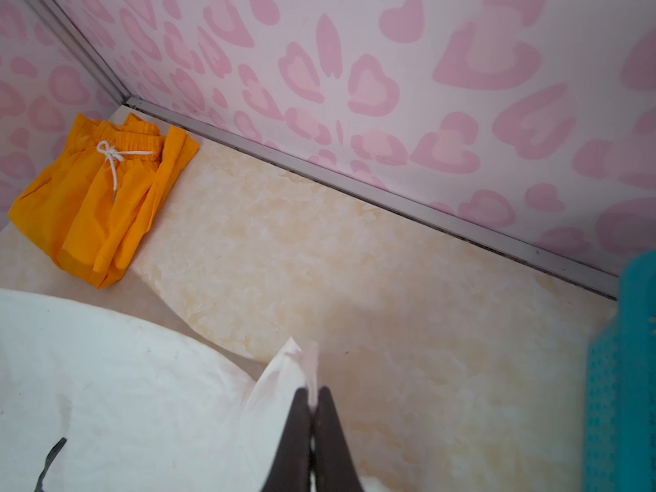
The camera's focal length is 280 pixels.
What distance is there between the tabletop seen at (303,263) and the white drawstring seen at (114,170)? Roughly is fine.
33 cm
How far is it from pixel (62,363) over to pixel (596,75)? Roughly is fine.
60 cm
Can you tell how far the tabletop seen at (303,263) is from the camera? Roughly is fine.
35 cm
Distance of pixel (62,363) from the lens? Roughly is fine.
34 cm
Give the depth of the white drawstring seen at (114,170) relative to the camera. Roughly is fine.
40 cm
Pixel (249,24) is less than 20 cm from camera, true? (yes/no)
no
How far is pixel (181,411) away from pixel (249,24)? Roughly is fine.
41 cm
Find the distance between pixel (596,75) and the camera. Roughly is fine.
19 cm
